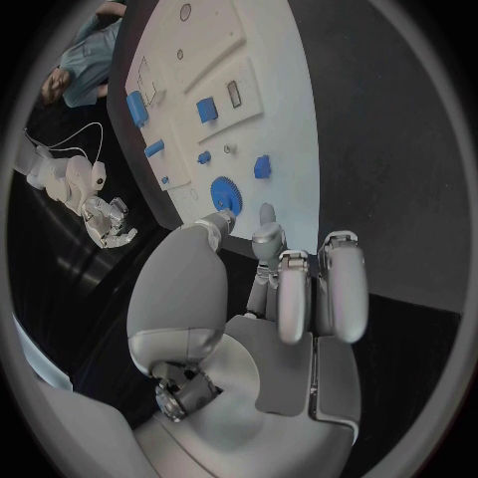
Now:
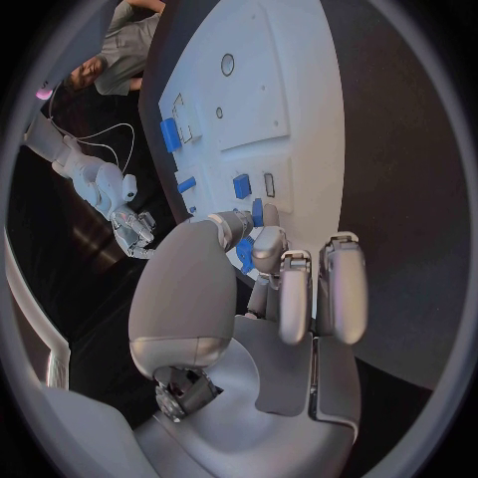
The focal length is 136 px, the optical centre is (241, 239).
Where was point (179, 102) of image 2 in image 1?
[143, 66]
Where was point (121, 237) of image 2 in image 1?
[93, 228]
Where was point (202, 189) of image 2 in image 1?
[171, 149]
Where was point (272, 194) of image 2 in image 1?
[238, 103]
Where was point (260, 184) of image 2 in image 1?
[225, 99]
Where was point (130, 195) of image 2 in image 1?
[100, 182]
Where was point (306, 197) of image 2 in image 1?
[273, 90]
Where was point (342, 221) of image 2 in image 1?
[317, 100]
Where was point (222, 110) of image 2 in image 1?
[182, 50]
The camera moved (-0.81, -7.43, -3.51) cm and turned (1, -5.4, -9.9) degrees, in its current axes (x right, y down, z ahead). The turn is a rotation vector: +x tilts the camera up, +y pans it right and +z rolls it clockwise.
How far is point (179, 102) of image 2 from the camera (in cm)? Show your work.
Same point in image 1: (143, 66)
Lens distortion: too large to triangulate
Estimated depth ~ 16.7 cm
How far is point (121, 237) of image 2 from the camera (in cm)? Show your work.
Same point in image 1: (93, 228)
Lens distortion: too large to triangulate
Estimated depth ~ 27.3 cm
